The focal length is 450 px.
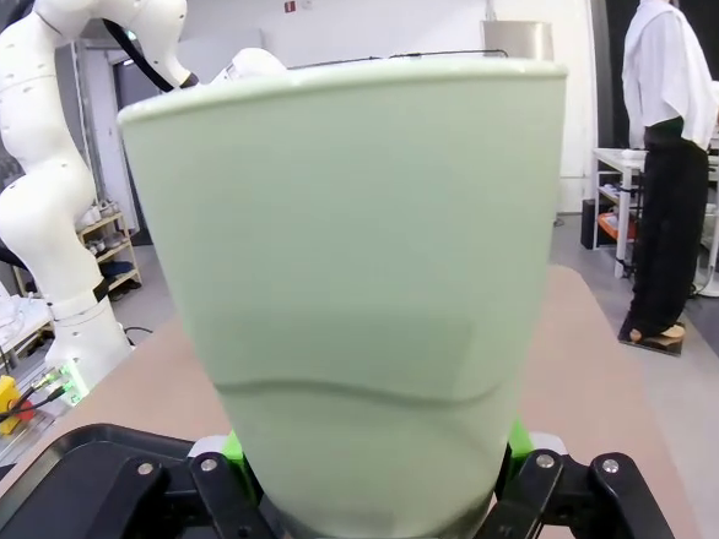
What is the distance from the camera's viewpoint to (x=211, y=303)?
69 mm

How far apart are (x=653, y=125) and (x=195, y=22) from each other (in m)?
3.89

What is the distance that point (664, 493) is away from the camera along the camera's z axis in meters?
0.24

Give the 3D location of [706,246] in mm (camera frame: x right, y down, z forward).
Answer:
(2396, -166, 2426)

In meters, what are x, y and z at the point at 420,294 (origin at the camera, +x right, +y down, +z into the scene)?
(0.009, 0.004, 0.065)

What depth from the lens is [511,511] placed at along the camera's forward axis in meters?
0.08

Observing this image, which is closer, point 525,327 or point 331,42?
point 525,327

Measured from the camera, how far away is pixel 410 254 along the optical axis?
2.44 inches

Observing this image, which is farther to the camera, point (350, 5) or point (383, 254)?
point (350, 5)

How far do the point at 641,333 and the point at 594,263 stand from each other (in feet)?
3.01

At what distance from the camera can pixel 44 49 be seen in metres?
0.48

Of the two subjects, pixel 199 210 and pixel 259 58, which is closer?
pixel 199 210

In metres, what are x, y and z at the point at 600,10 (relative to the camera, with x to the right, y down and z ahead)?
(2.080, -2.284, 3.022)

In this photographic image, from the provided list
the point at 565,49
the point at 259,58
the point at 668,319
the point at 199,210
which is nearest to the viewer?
the point at 199,210

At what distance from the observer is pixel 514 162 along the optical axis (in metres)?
0.06

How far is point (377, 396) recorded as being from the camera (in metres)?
0.07

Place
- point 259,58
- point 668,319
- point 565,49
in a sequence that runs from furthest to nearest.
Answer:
point 565,49, point 668,319, point 259,58

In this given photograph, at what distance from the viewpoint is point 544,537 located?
0.774 feet

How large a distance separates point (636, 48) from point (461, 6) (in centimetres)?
211.1

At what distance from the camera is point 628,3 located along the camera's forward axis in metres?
2.96

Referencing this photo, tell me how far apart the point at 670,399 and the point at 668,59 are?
1.35 metres

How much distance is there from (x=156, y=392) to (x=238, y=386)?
16.63 inches

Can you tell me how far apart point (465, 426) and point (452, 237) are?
0.04m
